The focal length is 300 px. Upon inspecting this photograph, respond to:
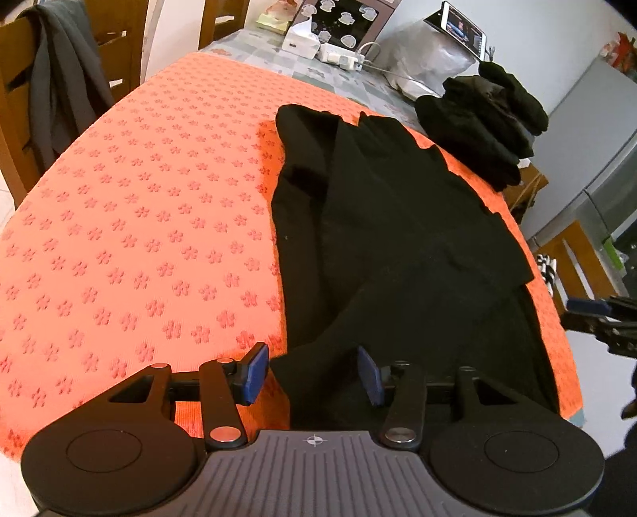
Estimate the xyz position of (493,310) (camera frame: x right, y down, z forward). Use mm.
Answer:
(206, 38, 299)

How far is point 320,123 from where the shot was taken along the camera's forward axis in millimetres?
305

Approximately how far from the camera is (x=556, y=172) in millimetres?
1046

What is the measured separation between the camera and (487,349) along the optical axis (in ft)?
0.852

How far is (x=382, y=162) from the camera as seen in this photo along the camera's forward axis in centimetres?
36.6

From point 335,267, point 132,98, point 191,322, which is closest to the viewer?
point 191,322

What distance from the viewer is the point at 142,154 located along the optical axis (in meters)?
0.220

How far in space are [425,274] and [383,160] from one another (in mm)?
200

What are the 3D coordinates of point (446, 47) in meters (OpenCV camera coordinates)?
(0.395, -0.689, 0.626)

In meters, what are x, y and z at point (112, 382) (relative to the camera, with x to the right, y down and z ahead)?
(-0.105, 0.055, 0.123)

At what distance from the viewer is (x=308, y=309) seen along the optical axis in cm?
20.2

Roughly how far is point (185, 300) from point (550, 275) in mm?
1147

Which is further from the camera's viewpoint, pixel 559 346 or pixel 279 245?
pixel 559 346

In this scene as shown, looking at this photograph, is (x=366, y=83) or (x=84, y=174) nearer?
(x=84, y=174)

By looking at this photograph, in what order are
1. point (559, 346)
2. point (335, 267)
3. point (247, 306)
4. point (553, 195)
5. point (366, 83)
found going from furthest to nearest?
point (553, 195) → point (366, 83) → point (559, 346) → point (335, 267) → point (247, 306)

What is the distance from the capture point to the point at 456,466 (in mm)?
47

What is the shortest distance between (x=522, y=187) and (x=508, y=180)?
58.7 centimetres

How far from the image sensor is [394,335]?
0.670ft

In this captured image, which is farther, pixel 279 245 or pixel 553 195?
pixel 553 195

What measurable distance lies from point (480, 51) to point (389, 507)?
110.2 cm

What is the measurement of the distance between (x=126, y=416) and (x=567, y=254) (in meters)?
1.386

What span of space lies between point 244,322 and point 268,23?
3.479 ft

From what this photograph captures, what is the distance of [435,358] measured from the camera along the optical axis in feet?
0.720
